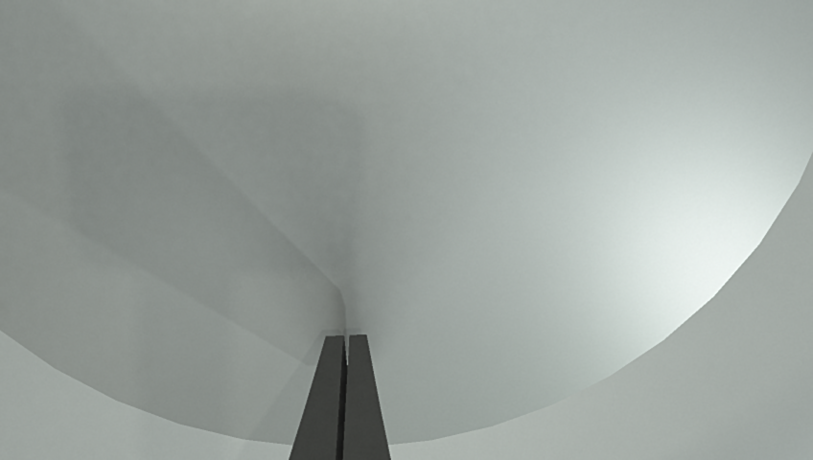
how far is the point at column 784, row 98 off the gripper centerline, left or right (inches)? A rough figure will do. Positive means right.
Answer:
+3
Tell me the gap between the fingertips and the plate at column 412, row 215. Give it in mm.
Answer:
31
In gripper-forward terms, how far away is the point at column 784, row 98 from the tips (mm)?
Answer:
5
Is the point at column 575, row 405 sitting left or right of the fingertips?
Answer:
right
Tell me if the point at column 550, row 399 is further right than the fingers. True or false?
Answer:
True.
